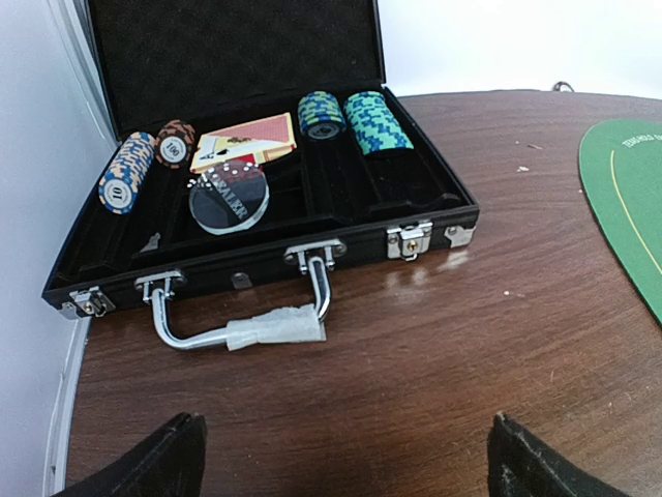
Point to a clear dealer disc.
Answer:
(230,196)

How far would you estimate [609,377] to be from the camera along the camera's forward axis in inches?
5.72

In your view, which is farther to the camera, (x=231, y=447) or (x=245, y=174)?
(x=245, y=174)

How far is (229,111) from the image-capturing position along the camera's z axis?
320mm

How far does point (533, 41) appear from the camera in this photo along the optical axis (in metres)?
0.372

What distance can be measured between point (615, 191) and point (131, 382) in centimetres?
40.1

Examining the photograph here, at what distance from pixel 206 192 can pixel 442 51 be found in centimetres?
34.3

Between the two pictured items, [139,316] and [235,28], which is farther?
[235,28]

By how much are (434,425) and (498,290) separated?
9.0 cm

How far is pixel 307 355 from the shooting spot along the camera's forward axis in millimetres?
178

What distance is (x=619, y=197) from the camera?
9.32 inches

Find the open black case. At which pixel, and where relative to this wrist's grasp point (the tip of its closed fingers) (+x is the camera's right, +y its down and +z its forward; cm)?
(258, 259), offset (-4.7, -5.3, 10.0)

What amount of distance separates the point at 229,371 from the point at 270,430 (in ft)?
0.135

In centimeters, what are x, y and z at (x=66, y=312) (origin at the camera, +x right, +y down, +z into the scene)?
(-19.7, 3.8, 19.6)

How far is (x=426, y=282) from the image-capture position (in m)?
0.203

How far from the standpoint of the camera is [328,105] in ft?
0.934

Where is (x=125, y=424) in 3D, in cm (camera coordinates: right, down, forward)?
(-12.0, 9.2, 15.5)

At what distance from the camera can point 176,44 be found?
28.1 centimetres

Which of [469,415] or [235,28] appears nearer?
[469,415]
